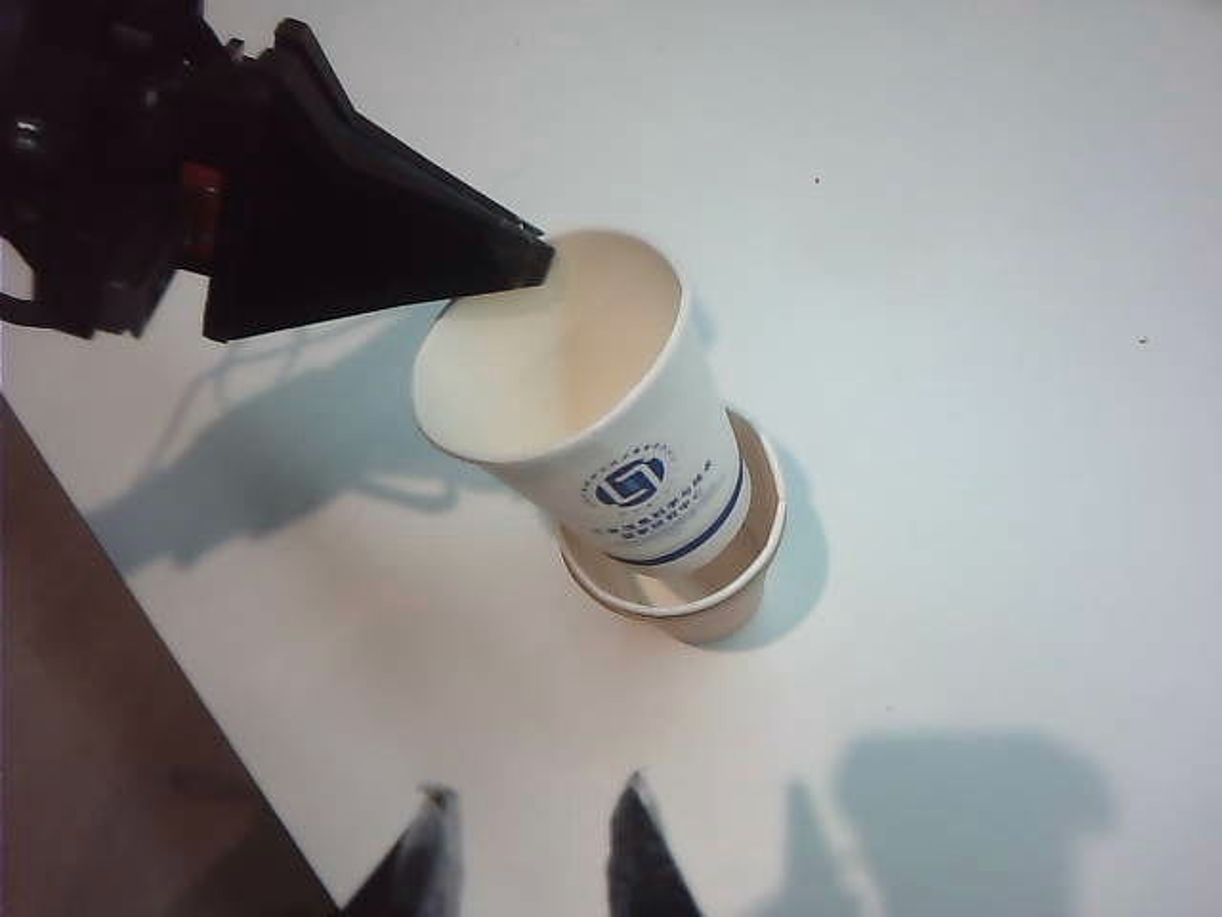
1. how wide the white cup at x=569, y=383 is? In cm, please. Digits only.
6.6
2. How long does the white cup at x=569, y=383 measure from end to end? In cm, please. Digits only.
9.7
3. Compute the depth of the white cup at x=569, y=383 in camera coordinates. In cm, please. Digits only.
25.2
